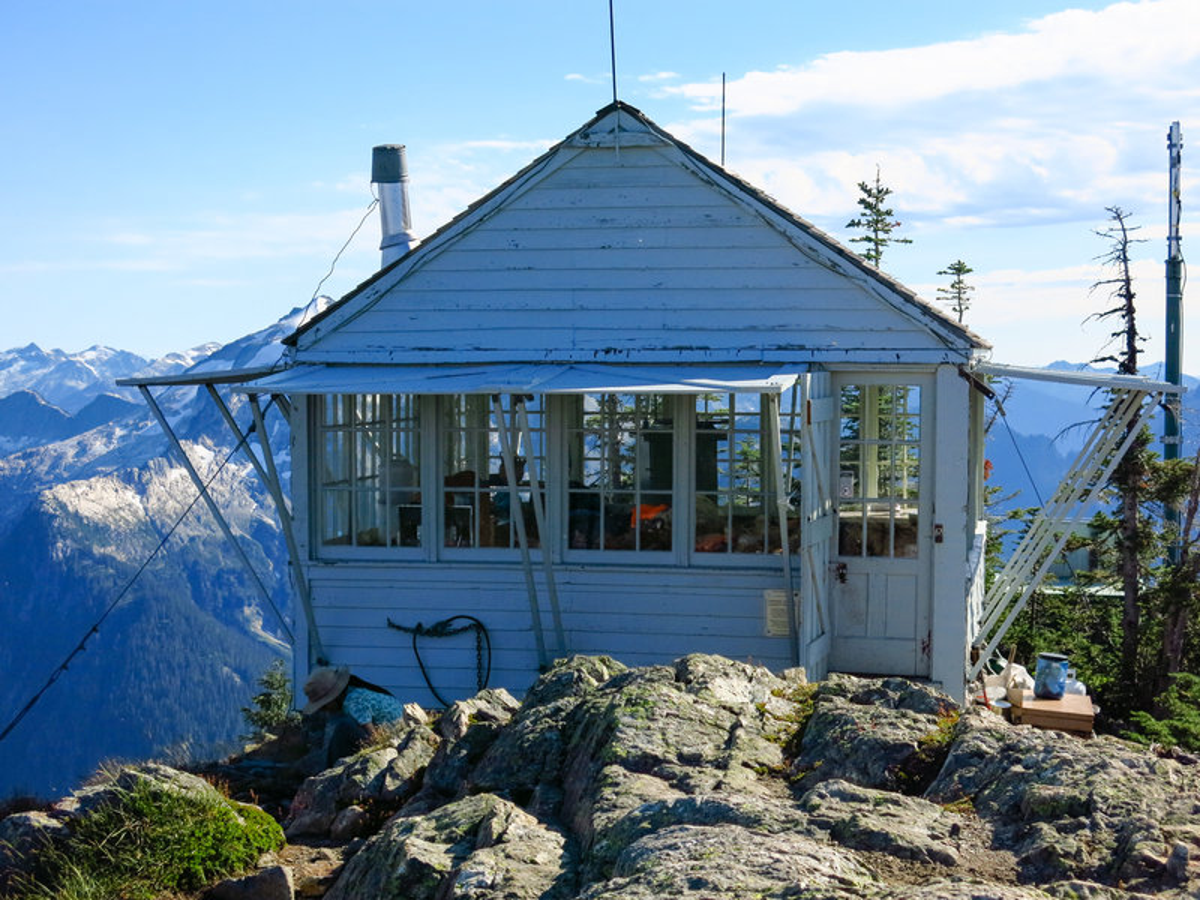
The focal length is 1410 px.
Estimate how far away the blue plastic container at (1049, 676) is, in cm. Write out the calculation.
Opposite edges: (1051, 652), (1051, 699)
Real span ≈ 36.2 cm
Span in pixels = 699 - 652 = 47 px
Distance from the camera = focal length * real span / span in pixels = 1410 * 36.2 / 47 = 1086.0 cm
